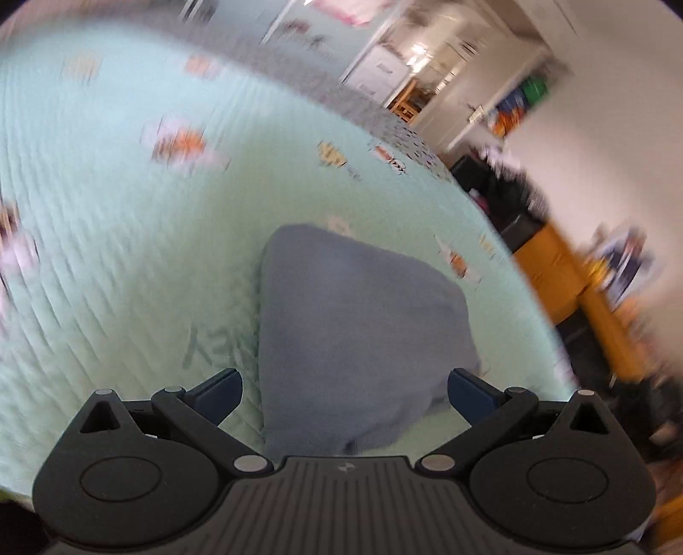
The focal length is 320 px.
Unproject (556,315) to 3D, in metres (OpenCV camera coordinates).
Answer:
(1.083, 0.109, 1.380)

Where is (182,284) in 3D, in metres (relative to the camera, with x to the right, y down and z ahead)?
(-0.133, -0.008, 0.236)

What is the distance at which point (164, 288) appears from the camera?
224mm

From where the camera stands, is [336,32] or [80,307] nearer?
[80,307]

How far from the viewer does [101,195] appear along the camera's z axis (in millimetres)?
225

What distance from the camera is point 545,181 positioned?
200.8cm

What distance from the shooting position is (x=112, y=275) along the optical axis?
198mm

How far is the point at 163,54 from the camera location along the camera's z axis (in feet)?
1.59

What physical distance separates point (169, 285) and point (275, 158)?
307 millimetres

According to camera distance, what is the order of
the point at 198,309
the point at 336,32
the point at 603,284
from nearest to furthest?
the point at 198,309
the point at 603,284
the point at 336,32

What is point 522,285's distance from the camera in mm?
935

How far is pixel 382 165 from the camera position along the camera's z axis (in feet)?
2.46

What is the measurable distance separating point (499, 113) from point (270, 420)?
10.583 ft

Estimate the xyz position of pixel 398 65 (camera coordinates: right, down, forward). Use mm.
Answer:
(430, -1859, 2085)

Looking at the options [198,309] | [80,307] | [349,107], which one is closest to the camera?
[80,307]

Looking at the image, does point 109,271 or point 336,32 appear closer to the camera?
point 109,271

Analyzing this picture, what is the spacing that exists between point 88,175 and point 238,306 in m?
0.21

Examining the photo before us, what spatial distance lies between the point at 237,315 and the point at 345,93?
126.5cm

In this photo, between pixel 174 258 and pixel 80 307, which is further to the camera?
pixel 174 258

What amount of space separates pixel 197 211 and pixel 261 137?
24.9 centimetres

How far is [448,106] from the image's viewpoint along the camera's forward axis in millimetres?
2751

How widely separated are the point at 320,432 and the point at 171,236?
0.690 ft

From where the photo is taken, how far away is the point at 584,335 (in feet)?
4.24
